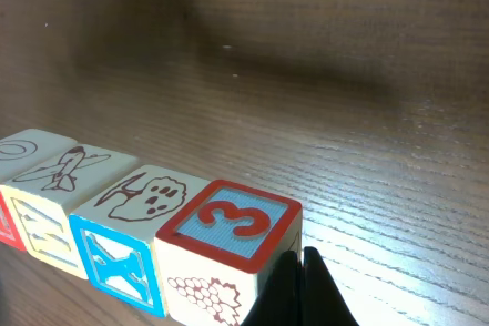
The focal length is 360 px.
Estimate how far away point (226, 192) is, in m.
0.110
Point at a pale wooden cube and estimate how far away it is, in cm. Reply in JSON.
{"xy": [222, 242], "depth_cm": 9.1}
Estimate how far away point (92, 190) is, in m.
0.116
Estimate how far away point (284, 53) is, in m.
0.196
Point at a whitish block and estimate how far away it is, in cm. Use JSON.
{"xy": [44, 193], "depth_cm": 11.1}
